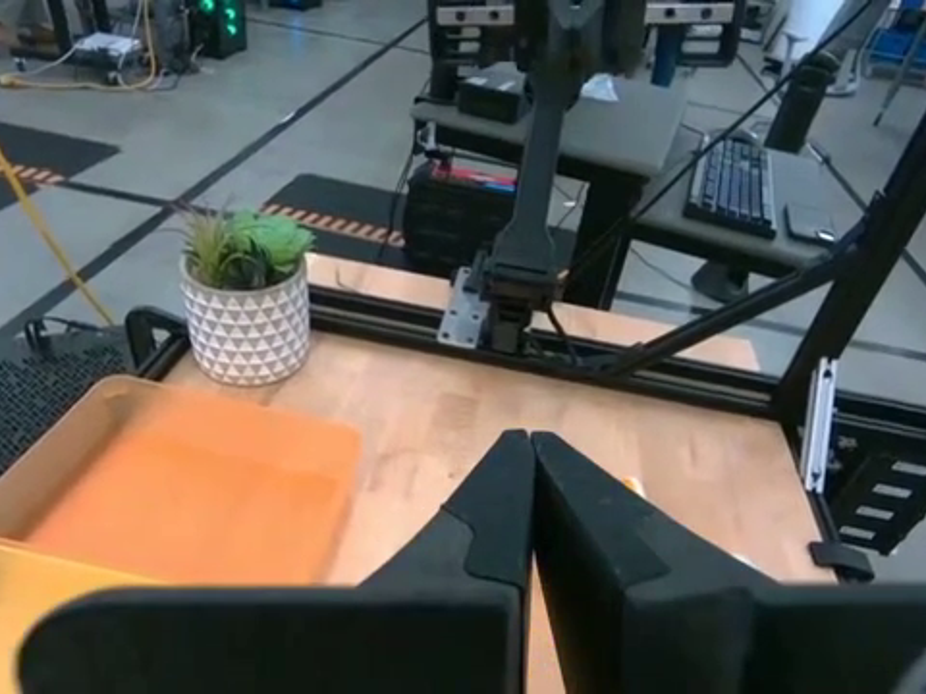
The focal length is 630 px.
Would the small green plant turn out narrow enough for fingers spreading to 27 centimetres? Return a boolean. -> true
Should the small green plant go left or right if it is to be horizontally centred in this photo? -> right
